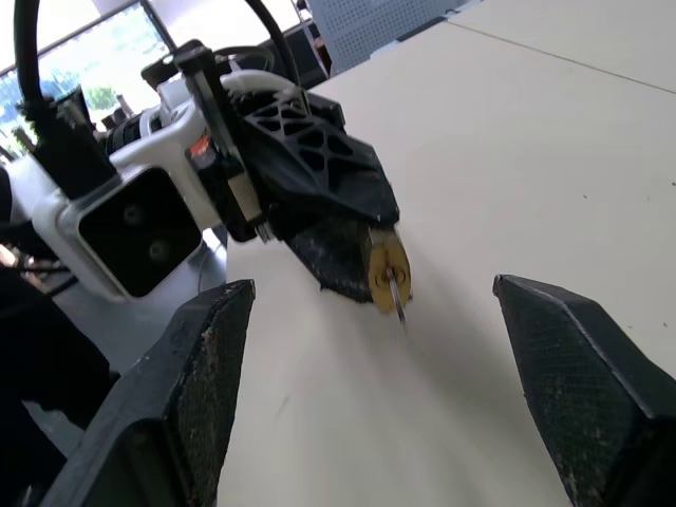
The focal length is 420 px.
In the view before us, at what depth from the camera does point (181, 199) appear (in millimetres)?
158

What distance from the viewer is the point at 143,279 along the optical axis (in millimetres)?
150

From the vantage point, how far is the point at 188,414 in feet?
0.204

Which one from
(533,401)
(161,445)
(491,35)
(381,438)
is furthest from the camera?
(491,35)

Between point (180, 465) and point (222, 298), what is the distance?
3.1cm

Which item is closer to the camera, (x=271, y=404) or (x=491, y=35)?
(x=271, y=404)

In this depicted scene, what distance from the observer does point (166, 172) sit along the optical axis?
151 mm

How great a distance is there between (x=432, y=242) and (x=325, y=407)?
0.455 ft

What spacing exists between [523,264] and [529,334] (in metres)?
0.183

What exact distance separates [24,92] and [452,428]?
213 mm

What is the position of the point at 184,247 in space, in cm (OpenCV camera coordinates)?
(-5.8, -0.2, 16.2)

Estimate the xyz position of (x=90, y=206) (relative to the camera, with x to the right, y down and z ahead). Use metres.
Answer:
(-0.079, -0.015, 0.135)

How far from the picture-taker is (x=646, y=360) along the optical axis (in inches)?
2.46

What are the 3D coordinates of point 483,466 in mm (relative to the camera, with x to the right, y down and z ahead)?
(67, 94, 181)

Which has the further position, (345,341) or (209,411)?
(345,341)

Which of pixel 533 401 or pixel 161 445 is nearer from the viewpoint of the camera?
pixel 161 445

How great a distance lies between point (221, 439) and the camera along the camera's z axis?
77mm

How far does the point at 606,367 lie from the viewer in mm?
62

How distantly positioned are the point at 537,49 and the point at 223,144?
1.544ft

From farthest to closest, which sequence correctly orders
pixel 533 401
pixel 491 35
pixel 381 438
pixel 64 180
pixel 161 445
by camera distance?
pixel 491 35 > pixel 381 438 > pixel 64 180 > pixel 533 401 > pixel 161 445

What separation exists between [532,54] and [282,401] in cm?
44.6

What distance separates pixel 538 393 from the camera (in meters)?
0.082

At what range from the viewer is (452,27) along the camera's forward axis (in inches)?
25.16
